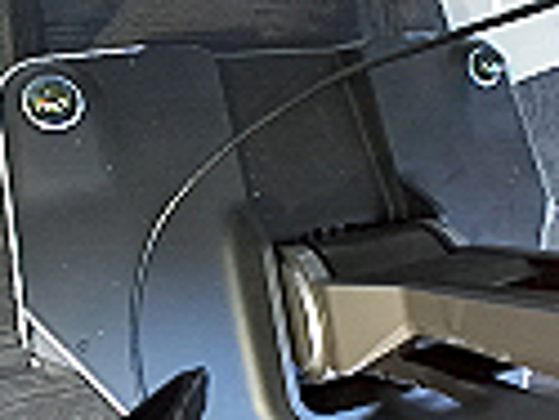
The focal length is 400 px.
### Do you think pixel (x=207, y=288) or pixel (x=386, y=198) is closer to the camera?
Pixel (x=207, y=288)

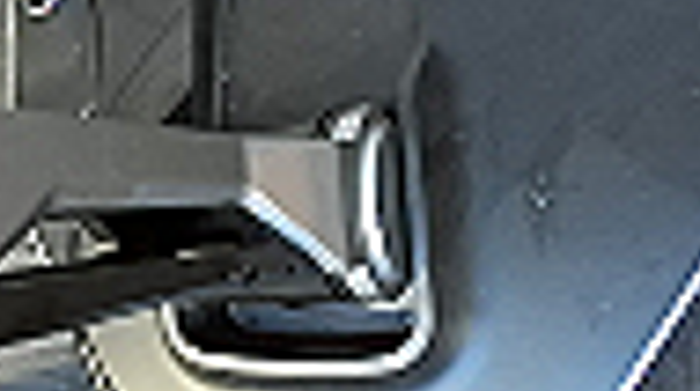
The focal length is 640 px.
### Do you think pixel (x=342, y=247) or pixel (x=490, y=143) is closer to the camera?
Pixel (x=342, y=247)

